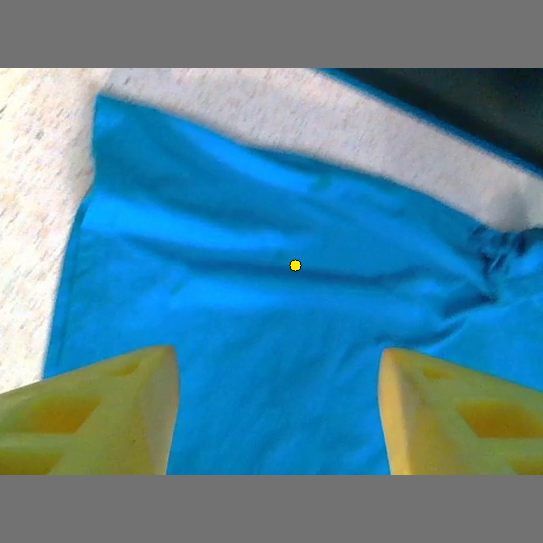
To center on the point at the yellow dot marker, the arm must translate right.
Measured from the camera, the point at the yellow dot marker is 366 mm away.
